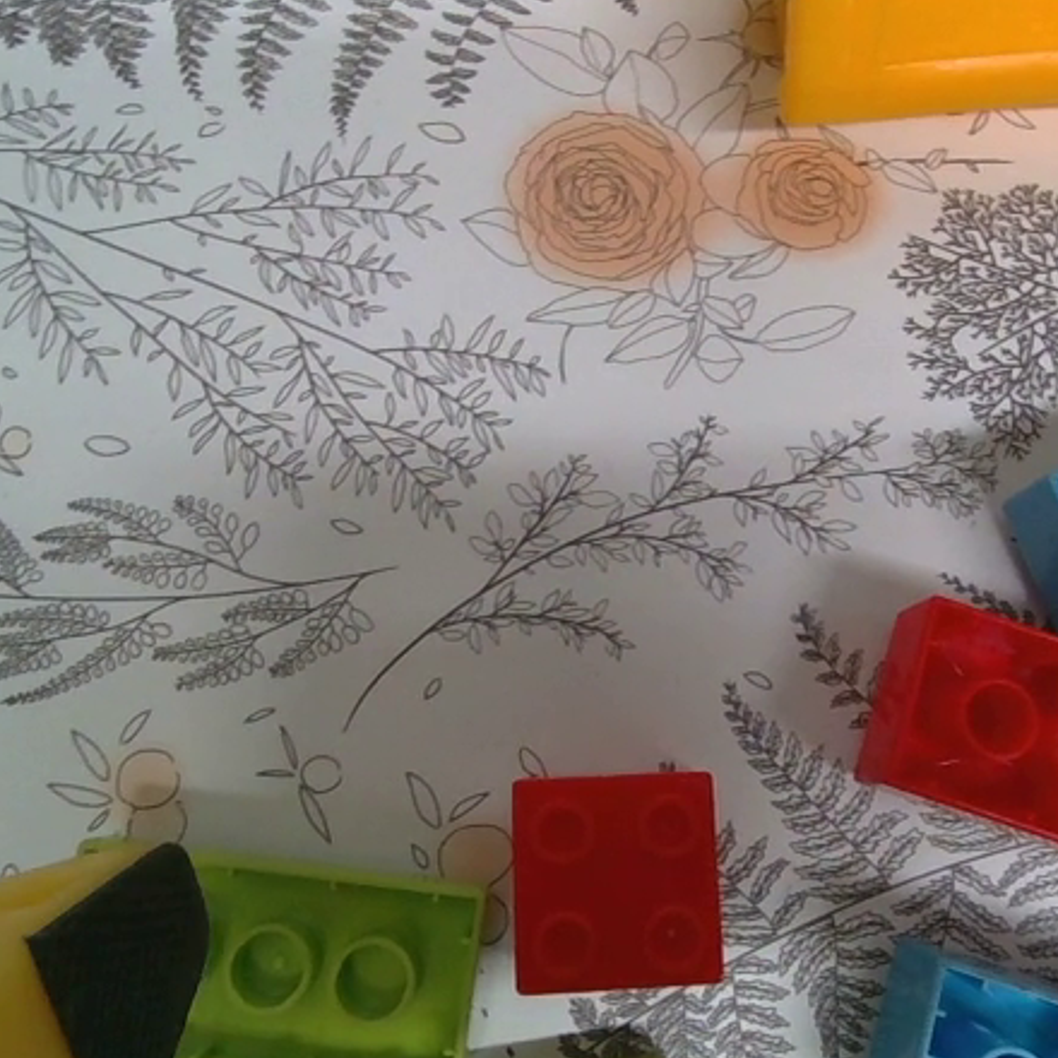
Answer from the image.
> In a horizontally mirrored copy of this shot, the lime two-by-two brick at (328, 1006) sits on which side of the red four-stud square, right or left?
right
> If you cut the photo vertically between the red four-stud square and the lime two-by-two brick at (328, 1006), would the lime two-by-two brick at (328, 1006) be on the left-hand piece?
yes
